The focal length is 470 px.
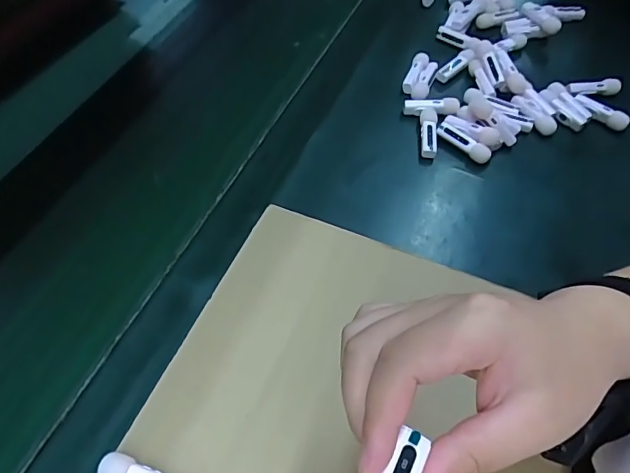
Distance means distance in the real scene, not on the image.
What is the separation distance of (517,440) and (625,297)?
10.8cm

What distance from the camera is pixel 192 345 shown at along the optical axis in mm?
375

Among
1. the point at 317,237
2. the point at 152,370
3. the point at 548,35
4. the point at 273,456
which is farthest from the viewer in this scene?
the point at 548,35

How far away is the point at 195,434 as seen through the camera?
0.342 meters

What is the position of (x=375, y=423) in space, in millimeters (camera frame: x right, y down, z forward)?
(23, 69, 175)

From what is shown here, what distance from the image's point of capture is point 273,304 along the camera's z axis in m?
0.407

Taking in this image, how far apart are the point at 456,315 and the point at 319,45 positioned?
553 mm

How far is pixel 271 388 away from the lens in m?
0.374

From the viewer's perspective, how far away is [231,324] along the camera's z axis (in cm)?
39.2

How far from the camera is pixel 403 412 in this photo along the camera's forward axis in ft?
0.572

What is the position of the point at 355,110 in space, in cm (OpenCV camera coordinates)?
(4.9, -15.1, 56.9)

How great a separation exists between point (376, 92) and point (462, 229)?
21.6 cm

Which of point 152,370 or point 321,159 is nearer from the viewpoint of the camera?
point 152,370

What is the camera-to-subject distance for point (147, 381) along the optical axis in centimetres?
38.3

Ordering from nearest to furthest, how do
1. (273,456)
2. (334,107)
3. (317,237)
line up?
(273,456) < (317,237) < (334,107)

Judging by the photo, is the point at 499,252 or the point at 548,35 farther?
the point at 548,35

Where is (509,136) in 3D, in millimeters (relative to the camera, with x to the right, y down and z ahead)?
(215, -110, 521)

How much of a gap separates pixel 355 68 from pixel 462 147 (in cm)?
18.4

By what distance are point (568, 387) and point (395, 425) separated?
0.244 feet

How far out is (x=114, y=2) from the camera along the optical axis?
76.0cm

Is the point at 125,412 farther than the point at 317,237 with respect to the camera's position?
No

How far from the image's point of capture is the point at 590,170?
0.514 m

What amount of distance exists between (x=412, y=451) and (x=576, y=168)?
446 mm
